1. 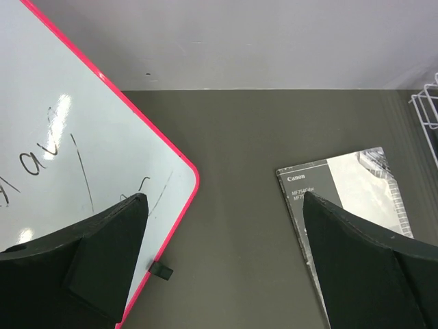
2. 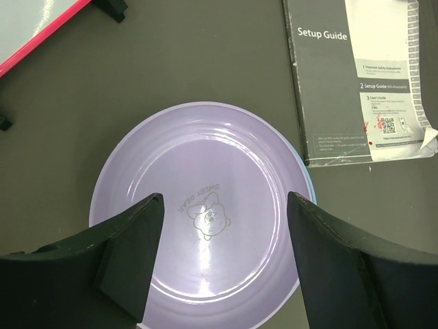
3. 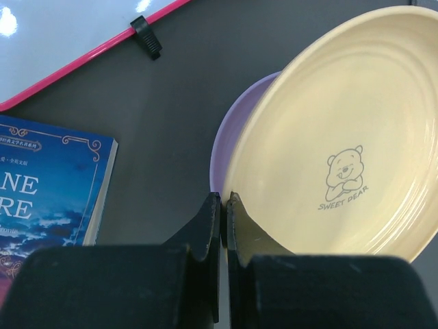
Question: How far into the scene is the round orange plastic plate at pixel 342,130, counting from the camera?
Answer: 174 millimetres

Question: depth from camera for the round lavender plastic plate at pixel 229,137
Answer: 239 millimetres

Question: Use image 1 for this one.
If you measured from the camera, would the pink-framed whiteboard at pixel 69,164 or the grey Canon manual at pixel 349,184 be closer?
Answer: The pink-framed whiteboard

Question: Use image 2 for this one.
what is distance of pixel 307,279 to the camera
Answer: 112 millimetres

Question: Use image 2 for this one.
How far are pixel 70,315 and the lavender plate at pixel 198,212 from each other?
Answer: 184 millimetres

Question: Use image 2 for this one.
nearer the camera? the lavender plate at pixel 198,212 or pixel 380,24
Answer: The lavender plate at pixel 198,212

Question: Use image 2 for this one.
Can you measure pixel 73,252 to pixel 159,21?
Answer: 266 millimetres

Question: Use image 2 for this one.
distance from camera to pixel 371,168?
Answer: 327 millimetres

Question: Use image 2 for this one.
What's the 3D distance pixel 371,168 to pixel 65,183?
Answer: 334 millimetres

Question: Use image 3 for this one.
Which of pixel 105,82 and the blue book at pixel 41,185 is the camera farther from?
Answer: Pixel 105,82

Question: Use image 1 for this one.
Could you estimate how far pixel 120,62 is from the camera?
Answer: 339 millimetres

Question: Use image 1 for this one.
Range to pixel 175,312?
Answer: 316 millimetres

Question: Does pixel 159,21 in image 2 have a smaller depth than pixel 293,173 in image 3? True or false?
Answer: False

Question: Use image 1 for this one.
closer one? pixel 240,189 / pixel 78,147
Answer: Pixel 78,147

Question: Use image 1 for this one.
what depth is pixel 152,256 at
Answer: 303 millimetres

